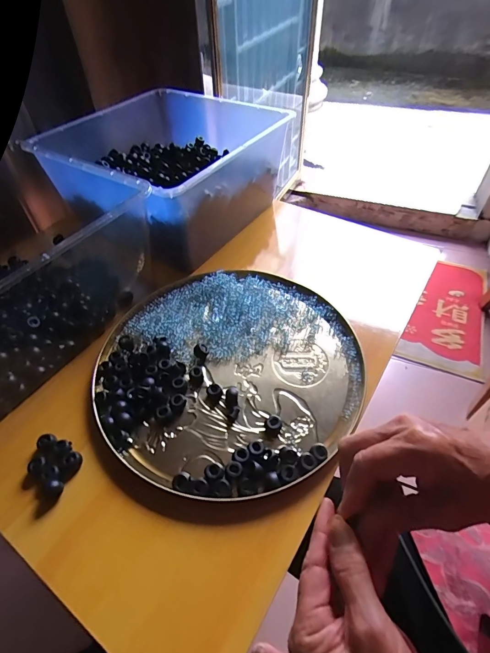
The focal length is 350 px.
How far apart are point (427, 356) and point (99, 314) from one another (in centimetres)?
91.4

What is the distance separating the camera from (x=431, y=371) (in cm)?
99.5

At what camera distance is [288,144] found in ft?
4.36

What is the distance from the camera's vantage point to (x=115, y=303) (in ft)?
1.56

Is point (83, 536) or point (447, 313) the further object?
point (447, 313)

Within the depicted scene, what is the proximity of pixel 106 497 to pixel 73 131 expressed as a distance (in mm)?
540

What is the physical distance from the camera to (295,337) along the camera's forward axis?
430mm

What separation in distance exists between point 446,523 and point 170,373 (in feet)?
0.91

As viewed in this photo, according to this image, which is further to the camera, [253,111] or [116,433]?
[253,111]

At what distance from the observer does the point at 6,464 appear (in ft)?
1.13

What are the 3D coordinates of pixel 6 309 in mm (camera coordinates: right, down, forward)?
(-301, -21, 445)

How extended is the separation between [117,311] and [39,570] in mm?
285

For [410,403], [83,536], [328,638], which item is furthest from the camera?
[410,403]

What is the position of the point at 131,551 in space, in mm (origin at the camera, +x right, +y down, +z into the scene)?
(-94, 185, 290)

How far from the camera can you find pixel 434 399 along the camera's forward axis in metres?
1.02

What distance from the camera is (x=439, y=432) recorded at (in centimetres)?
23.1

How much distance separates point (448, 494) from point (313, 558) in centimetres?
10.0

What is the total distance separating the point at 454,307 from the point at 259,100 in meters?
0.87

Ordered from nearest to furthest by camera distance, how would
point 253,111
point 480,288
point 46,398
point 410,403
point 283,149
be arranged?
1. point 46,398
2. point 253,111
3. point 410,403
4. point 480,288
5. point 283,149

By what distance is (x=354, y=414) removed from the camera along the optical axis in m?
0.37

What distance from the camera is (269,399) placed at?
1.232 ft

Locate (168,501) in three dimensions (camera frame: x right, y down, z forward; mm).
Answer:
(-67, 152, 308)

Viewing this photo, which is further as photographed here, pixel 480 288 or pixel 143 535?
pixel 480 288
